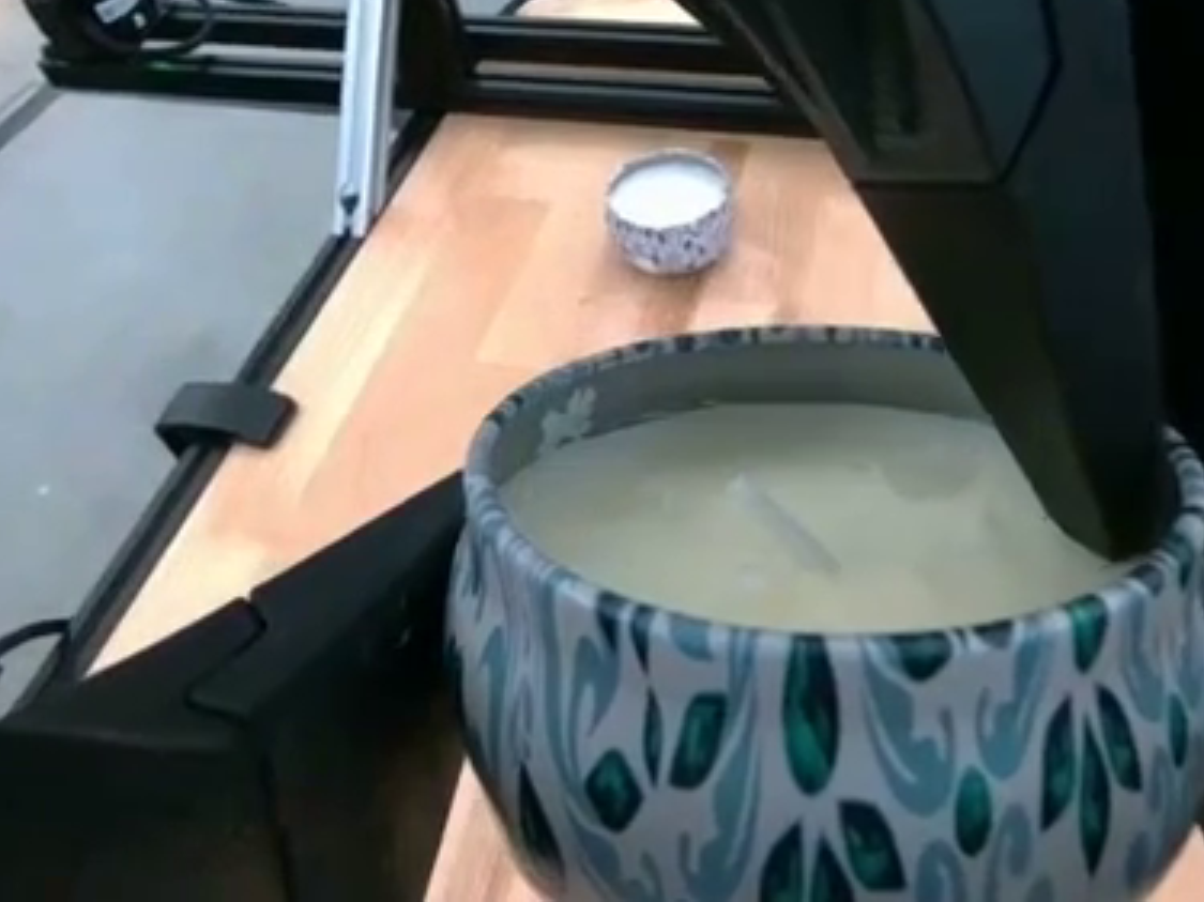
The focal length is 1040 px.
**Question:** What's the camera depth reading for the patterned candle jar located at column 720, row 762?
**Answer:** The camera is 6.2 centimeters from the patterned candle jar located at column 720, row 762.

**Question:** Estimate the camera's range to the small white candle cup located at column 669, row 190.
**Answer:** Approximately 49.2 centimeters.

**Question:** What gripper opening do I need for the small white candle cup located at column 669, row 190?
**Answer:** About 5.9 centimeters.

